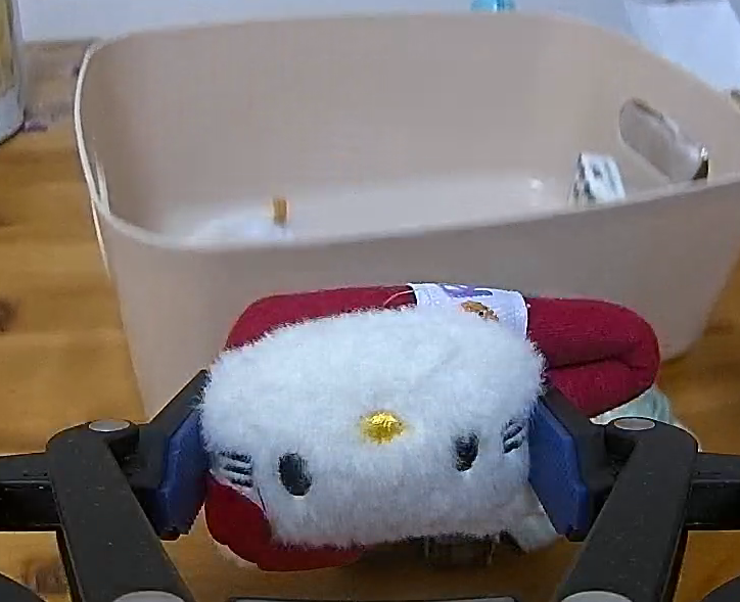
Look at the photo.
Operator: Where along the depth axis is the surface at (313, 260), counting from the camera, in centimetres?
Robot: 22.2
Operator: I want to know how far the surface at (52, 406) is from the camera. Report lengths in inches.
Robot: 12.3
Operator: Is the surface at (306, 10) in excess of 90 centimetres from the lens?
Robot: no
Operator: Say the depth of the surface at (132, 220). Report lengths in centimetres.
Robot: 38.5
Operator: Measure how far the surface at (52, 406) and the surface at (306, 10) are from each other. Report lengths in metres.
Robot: 0.508
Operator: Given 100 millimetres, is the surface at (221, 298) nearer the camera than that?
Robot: no
